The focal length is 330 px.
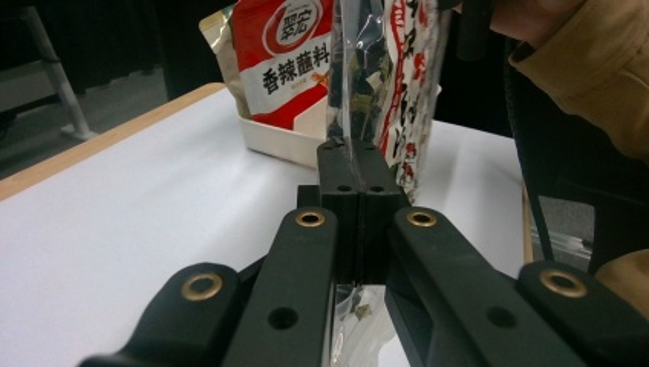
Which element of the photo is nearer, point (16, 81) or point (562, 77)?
point (562, 77)

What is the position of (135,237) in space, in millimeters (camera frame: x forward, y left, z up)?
(315, 180, -51)

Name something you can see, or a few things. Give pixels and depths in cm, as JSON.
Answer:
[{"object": "bag", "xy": [383, 61], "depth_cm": 12.6}]

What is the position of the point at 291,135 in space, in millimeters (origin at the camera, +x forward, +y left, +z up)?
(392, 39, 57)

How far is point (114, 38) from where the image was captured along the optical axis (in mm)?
2097

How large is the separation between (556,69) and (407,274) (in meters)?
0.321

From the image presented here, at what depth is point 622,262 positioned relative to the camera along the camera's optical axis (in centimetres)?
30.6

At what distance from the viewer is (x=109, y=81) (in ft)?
7.161

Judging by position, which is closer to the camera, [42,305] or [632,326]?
[632,326]

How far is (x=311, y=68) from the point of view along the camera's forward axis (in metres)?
0.423

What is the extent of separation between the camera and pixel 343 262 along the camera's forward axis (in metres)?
0.091

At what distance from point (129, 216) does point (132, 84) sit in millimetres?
2363

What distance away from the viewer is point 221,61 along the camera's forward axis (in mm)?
376

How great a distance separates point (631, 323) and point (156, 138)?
50.7 cm

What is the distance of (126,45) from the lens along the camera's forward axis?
2181 mm

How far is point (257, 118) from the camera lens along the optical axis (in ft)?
1.337

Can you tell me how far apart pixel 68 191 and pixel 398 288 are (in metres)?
0.413

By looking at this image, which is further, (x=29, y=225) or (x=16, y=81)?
(x=16, y=81)
